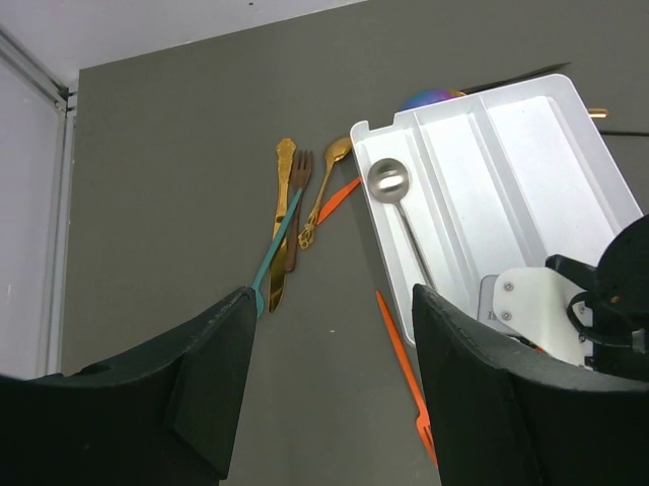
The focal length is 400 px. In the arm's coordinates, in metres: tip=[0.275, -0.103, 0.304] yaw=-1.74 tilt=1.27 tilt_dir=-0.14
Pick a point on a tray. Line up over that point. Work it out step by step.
Tray: pixel (517, 182)
Going straight down, the gripper lands at: (362, 369)
Gap right in the image: about 0.187 m
Gap up in the image: about 0.203 m
Image right, in the arm's axes = (cos(yaw), sin(yaw)) = (cos(-1.74), sin(-1.74)) = (-0.168, -0.986)
Image up, in the arm's axes = (-sin(yaw), cos(yaw)) = (0.986, -0.168)
Move = gap right * image right + gap up * image up = 0.187 * (-0.168, -0.986) + 0.203 * (0.986, -0.168) = (0.169, -0.218) m
Goal = tip + move = (0.275, -0.103) + (0.169, -0.218) = (0.444, -0.321) m
Distance to move = sqrt(0.169^2 + (-0.218)^2) = 0.276 m
Lined up to begin with (within 0.02 m)? 0.276 >= 0.02, so no
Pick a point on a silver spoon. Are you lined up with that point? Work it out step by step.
Silver spoon: pixel (388, 181)
Going straight down, the gripper lands at: (362, 369)
Gap right in the image: about 0.038 m
Gap up in the image: about 0.201 m
Image right, in the arm's axes = (cos(yaw), sin(yaw)) = (cos(-1.74), sin(-1.74)) = (-0.168, -0.986)
Image up, in the arm's axes = (-sin(yaw), cos(yaw)) = (0.986, -0.168)
Move = gap right * image right + gap up * image up = 0.038 * (-0.168, -0.986) + 0.201 * (0.986, -0.168) = (0.192, -0.071) m
Goal = tip + move = (0.275, -0.103) + (0.192, -0.071) = (0.467, -0.174) m
Distance to move = sqrt(0.192^2 + (-0.071)^2) = 0.205 m
Lined up (within 0.02 m)? 0.205 >= 0.02, so no
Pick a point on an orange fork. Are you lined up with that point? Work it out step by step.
Orange fork: pixel (402, 358)
Going straight down, the gripper lands at: (362, 369)
Gap right in the image: about 0.041 m
Gap up in the image: about 0.009 m
Image right, in the arm's axes = (cos(yaw), sin(yaw)) = (cos(-1.74), sin(-1.74)) = (-0.168, -0.986)
Image up, in the arm's axes = (-sin(yaw), cos(yaw)) = (0.986, -0.168)
Move = gap right * image right + gap up * image up = 0.041 * (-0.168, -0.986) + 0.009 * (0.986, -0.168) = (0.002, -0.042) m
Goal = tip + move = (0.275, -0.103) + (0.002, -0.042) = (0.277, -0.145) m
Distance to move = sqrt(0.002^2 + (-0.042)^2) = 0.042 m
Lined up (within 0.02 m)? 0.042 >= 0.02, so no
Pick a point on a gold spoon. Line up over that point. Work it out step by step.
Gold spoon: pixel (339, 149)
Going straight down, the gripper lands at: (362, 369)
Gap right in the image: about -0.020 m
Gap up in the image: about 0.264 m
Image right, in the arm's axes = (cos(yaw), sin(yaw)) = (cos(-1.74), sin(-1.74)) = (-0.168, -0.986)
Image up, in the arm's axes = (-sin(yaw), cos(yaw)) = (0.986, -0.168)
Move = gap right * image right + gap up * image up = -0.020 * (-0.168, -0.986) + 0.264 * (0.986, -0.168) = (0.264, -0.025) m
Goal = tip + move = (0.275, -0.103) + (0.264, -0.025) = (0.539, -0.128) m
Distance to move = sqrt(0.264^2 + (-0.025)^2) = 0.265 m
Lined up to begin with (within 0.02 m)? 0.265 >= 0.02, so no
